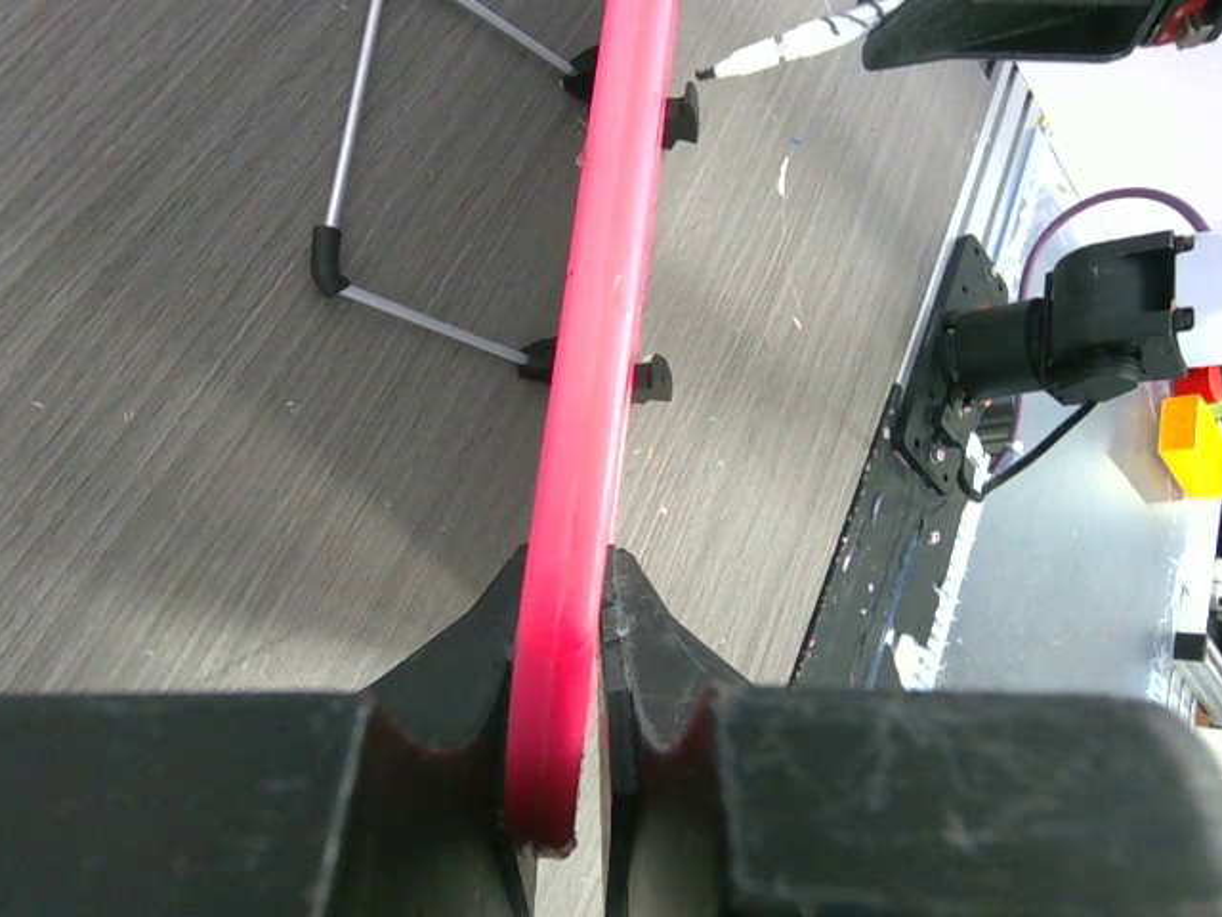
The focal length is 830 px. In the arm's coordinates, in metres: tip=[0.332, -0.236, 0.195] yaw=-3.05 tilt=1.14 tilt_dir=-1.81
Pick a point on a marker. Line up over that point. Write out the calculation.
Marker: pixel (757, 62)
Going straight down, the gripper lands at: (276, 579)
Gap right in the picture ≈ 0.105 m
Gap up in the picture ≈ 0.167 m
Picture right, in the arm's axes = (cos(yaw), sin(yaw)) = (cos(-3.05), sin(-3.05)) = (-0.996, -0.091)
Picture up, in the arm's axes = (-sin(yaw), cos(yaw)) = (0.091, -0.996)
Move = gap right × picture right + gap up × picture up = 0.105 × (-0.996, -0.091) + 0.167 × (0.091, -0.996) = (-0.089, -0.176) m
Target = tip + move = (0.332, -0.236) + (-0.089, -0.176) = (0.243, -0.412) m
Distance to move = √((-0.089)² + (-0.176)²) = 0.197 m
Lined up to begin with (within 0.02 m)? 0.197 ≥ 0.02, so no
